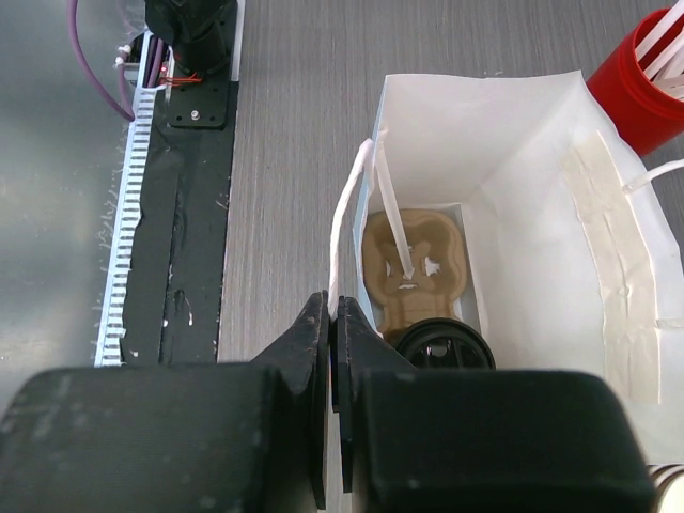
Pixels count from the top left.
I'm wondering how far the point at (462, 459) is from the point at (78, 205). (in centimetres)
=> 55.2
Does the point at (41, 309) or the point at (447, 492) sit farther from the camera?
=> point at (41, 309)
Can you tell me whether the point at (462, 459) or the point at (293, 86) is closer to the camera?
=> point at (462, 459)
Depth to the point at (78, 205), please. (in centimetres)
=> 47.8
